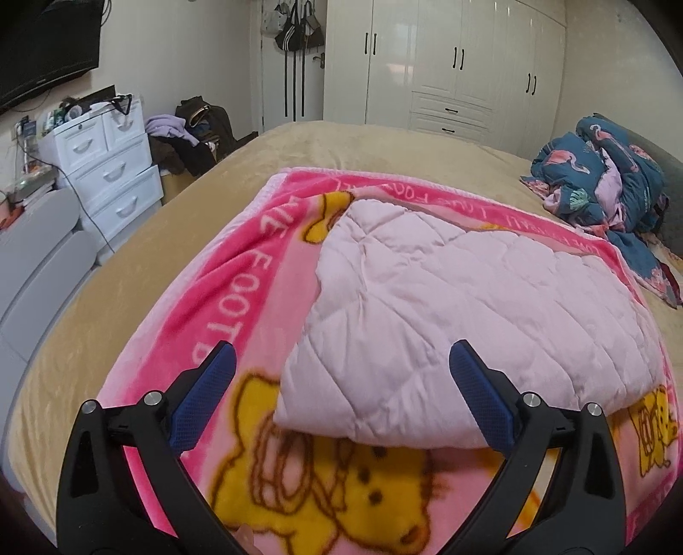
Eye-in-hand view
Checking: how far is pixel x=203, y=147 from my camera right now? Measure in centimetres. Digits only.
131.9
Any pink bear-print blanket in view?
Yes.
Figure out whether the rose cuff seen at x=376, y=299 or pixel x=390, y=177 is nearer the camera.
Not found.
